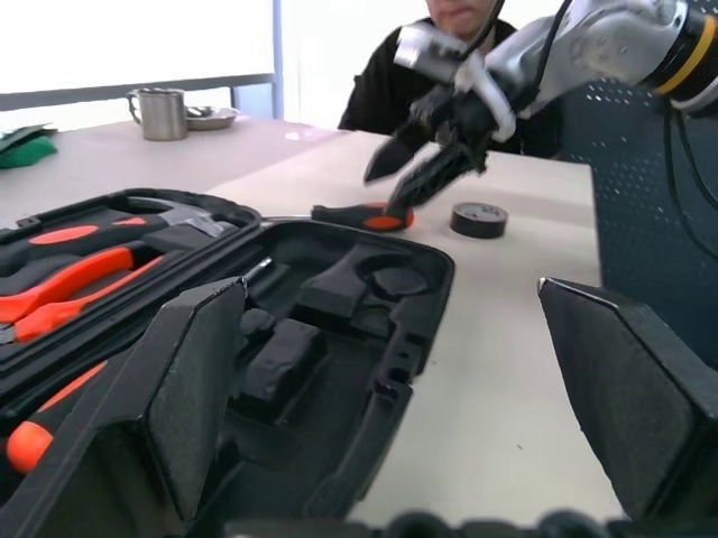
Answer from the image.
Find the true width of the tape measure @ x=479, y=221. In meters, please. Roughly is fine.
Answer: 0.05 meters
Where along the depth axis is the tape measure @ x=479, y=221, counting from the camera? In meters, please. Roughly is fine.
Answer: 0.38 meters
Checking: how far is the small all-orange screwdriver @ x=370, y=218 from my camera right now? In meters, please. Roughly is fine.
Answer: 0.38 meters
